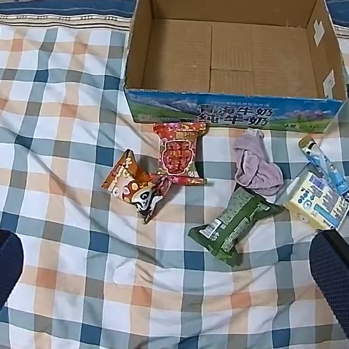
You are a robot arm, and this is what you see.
Going straight from the orange packet at (129, 184) to the red snack packet at (178, 153) covers 9 cm.
The estimated depth of the empty cardboard box at (328, 39) from the camera is 55 cm.
The orange packet at (129, 184) appears at a camera distance of 50 cm.
The span of the lilac cloth at (257, 166) from edge to edge is 6 cm.
